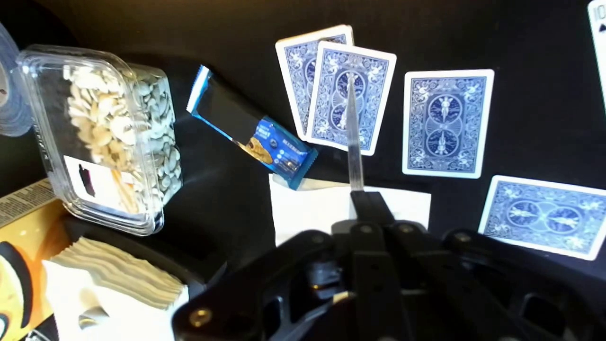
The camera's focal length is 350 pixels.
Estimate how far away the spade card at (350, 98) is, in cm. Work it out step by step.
True size ≈ 6.5 cm
Endpoints: (312, 91), (385, 105)
Size in pixels = √((385 - 312)² + (105 - 91)²) = 74 px
Depth = focal length × true size / size in pixels = 350 × 6.5 / 74 = 30.7 cm
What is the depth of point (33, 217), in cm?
43.9
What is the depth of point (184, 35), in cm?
33.8
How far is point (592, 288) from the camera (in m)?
0.094
